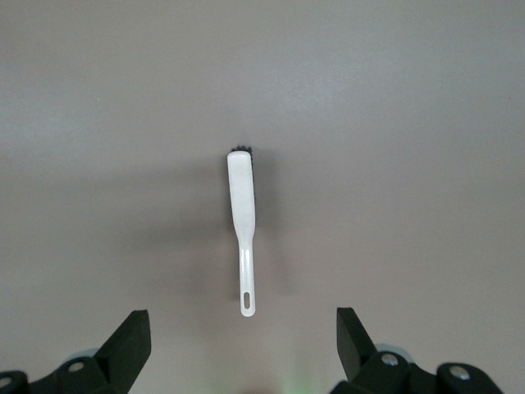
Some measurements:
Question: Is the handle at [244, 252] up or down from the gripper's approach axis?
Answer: Shift down.

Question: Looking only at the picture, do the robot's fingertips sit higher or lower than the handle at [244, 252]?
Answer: In the picture, the robot's fingertips appear lower than the handle at [244, 252].

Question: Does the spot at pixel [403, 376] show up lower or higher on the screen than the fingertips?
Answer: The spot at pixel [403, 376] is lower in the camera image.

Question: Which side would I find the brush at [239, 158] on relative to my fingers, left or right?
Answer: Pretty sure it's left.

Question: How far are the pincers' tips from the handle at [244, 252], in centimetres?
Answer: About 39.8 cm straight-line.

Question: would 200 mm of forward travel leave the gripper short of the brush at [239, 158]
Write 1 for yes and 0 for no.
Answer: 1

